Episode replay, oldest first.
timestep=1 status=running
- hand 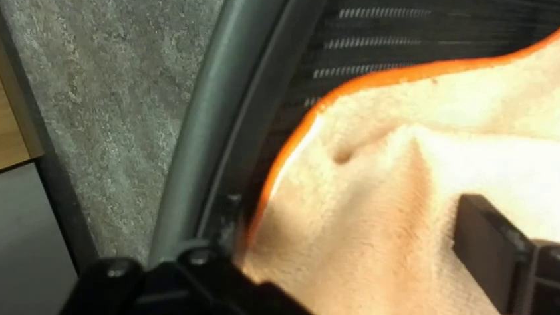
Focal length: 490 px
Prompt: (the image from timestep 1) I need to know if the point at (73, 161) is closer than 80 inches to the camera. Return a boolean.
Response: true

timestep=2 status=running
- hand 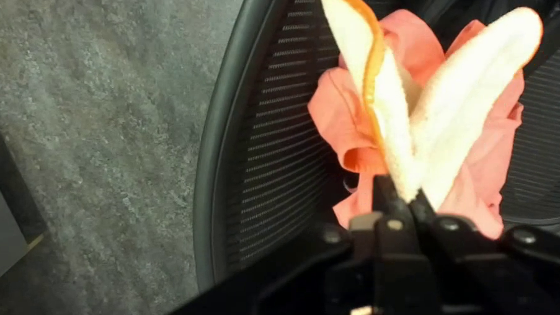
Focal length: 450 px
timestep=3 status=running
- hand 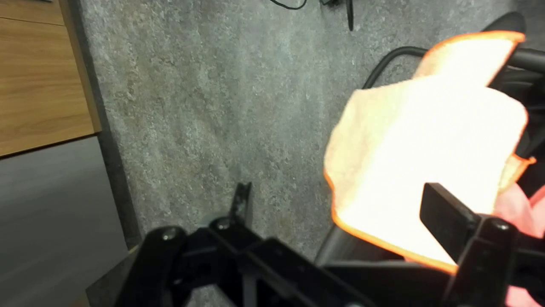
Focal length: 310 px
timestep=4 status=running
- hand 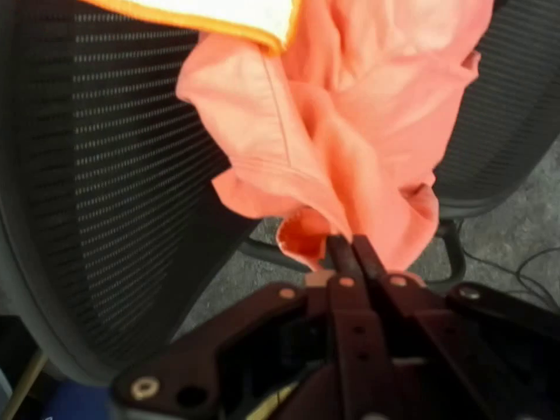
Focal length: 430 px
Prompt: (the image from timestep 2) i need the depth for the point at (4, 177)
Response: 66.2 inches

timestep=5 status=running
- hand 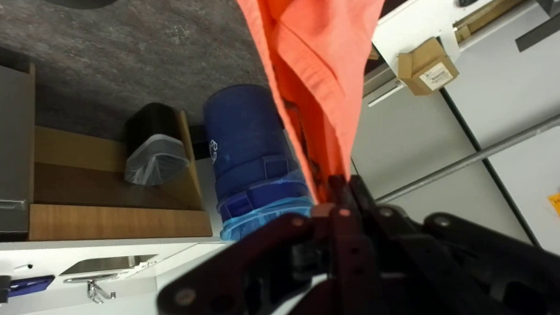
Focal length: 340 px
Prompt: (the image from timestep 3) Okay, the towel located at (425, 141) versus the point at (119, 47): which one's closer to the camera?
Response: the towel located at (425, 141)

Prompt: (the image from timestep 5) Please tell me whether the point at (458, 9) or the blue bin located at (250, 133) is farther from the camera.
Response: the blue bin located at (250, 133)

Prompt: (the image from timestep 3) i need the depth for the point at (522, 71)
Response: 23.1 inches

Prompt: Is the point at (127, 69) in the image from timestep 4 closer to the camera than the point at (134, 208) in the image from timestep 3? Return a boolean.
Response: true

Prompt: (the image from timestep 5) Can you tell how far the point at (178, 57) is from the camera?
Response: 71.8 inches

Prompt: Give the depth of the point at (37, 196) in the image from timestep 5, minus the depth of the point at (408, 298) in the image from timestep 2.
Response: 58.4 inches

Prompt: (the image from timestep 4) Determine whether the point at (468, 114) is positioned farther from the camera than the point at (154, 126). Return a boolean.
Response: true

